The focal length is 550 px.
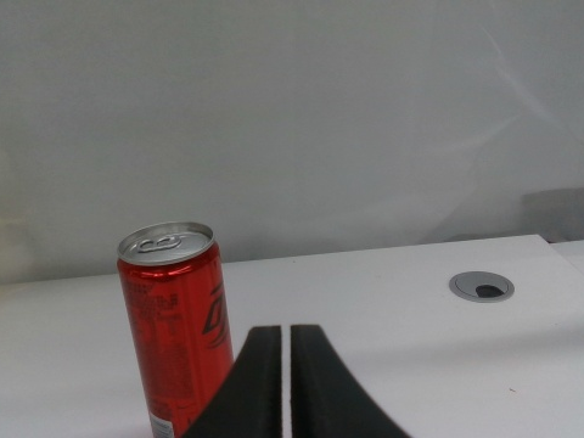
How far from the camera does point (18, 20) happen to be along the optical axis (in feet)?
1.66

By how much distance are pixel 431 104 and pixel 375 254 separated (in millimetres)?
171

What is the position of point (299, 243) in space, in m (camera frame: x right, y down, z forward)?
(0.009, 0.029, 0.636)

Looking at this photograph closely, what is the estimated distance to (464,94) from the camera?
1.960ft

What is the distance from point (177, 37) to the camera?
529 mm

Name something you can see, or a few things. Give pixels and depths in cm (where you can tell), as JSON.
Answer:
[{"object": "can", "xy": [178, 329], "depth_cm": 28.9}, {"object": "round cable grommet", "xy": [483, 286]}]

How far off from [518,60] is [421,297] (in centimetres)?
27.6

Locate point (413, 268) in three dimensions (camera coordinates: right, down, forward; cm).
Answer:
(12.5, 5.1, 57.6)

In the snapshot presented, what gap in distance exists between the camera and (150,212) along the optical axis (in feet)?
1.95

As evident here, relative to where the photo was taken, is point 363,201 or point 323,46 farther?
point 363,201

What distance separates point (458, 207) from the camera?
0.65 meters

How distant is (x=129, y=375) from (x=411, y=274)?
0.29 meters

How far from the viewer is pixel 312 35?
1.793 feet

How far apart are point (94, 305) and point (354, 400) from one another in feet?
1.64

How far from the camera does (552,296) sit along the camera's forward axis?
1.674 feet

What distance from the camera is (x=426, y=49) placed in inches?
22.49

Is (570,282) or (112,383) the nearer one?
(112,383)
